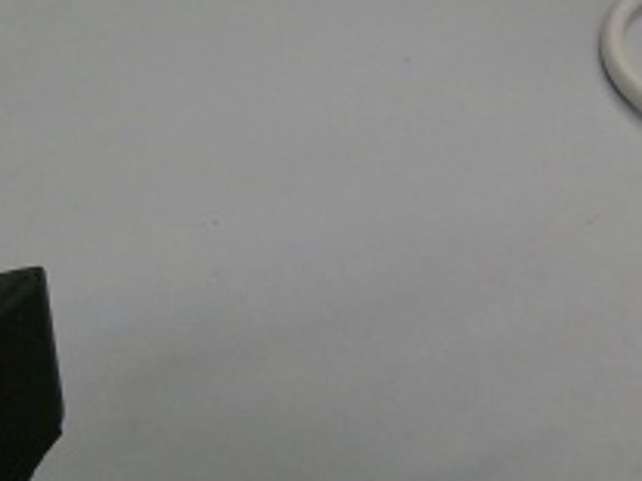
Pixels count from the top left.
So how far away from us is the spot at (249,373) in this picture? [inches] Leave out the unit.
6.0
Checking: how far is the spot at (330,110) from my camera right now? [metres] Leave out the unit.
0.203
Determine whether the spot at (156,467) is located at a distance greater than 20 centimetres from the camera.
no
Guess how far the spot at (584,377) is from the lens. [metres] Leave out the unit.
0.162
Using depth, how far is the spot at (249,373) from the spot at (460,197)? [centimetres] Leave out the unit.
7.9
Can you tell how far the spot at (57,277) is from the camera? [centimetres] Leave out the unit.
16.0
